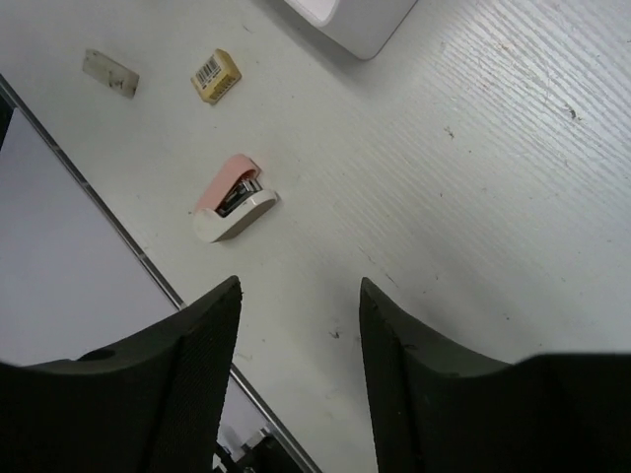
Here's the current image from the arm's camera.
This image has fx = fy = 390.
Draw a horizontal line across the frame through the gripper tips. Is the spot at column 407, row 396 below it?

Yes.

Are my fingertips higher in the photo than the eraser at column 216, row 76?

No.

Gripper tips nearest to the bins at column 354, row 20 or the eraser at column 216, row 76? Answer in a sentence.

That would be the bins.

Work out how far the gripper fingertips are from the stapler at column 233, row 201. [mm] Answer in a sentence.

Distance is 146 millimetres.

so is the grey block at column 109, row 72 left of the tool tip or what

yes

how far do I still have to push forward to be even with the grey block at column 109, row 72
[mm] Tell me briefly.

230 millimetres in the pointing direction.

